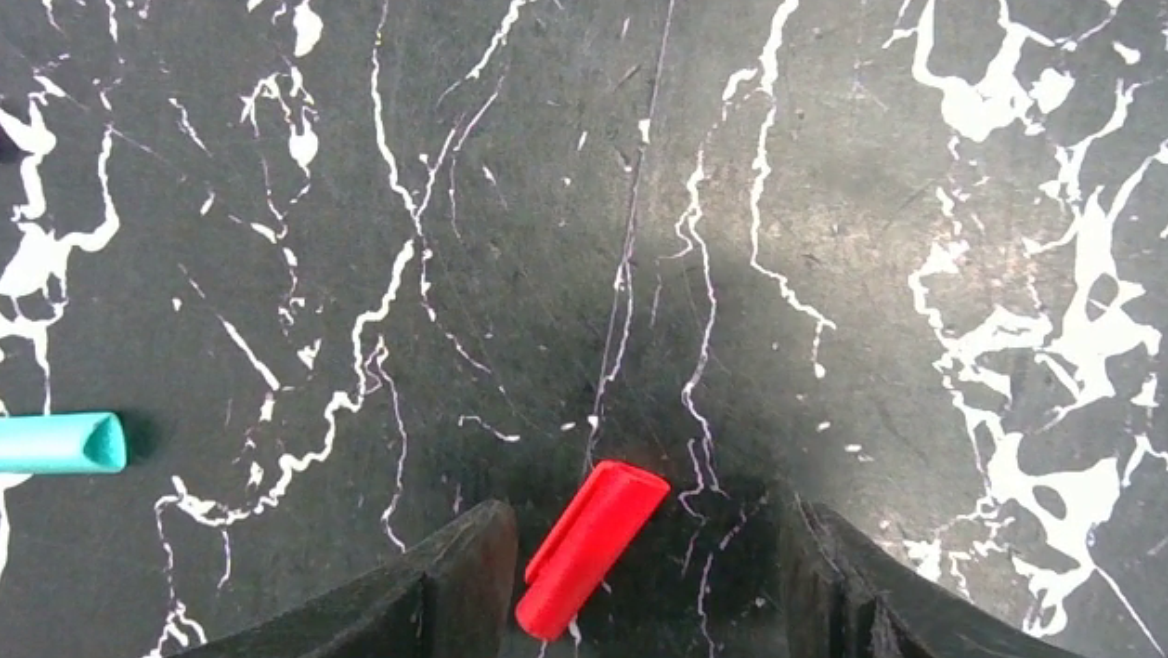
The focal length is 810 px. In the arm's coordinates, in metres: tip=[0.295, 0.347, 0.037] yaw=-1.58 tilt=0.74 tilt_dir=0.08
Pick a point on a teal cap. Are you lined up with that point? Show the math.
Teal cap: at (36, 443)
Where the gripper would land if lowered straight down: (653, 501)
Gap right in the image ~ -0.126 m
Gap up in the image ~ 0.012 m
Image right, in the arm's axes = (cos(yaw), sin(yaw)) = (cos(-1.58), sin(-1.58)) = (-0.009, -1.000)
Image up, in the arm's axes = (-sin(yaw), cos(yaw)) = (1.000, -0.009)
Move = gap right * image right + gap up * image up = -0.126 * (-0.009, -1.000) + 0.012 * (1.000, -0.009) = (0.013, 0.126) m
Goal = tip + move = (0.295, 0.347) + (0.013, 0.126) = (0.308, 0.473) m
Length of the move = sqrt(0.013**2 + 0.126**2) = 0.127 m
Lined up (within 0.02 m)? 0.127 >= 0.02, so no
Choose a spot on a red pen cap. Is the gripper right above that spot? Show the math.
Red pen cap: at (591, 547)
Where the gripper would land if lowered straight down: (653, 501)
Gap right in the image ~ -0.013 m
Gap up in the image ~ -0.009 m
Image right, in the arm's axes = (cos(yaw), sin(yaw)) = (cos(-1.58), sin(-1.58)) = (-0.009, -1.000)
Image up, in the arm's axes = (-sin(yaw), cos(yaw)) = (1.000, -0.009)
Move = gap right * image right + gap up * image up = -0.013 * (-0.009, -1.000) + (-0.009) * (1.000, -0.009) = (-0.009, 0.013) m
Goal = tip + move = (0.295, 0.347) + (-0.009, 0.013) = (0.286, 0.360) m
Length of the move = sqrt((-0.009)**2 + 0.013**2) = 0.016 m
Lined up (within 0.02 m)? 0.016 < 0.02, so yes
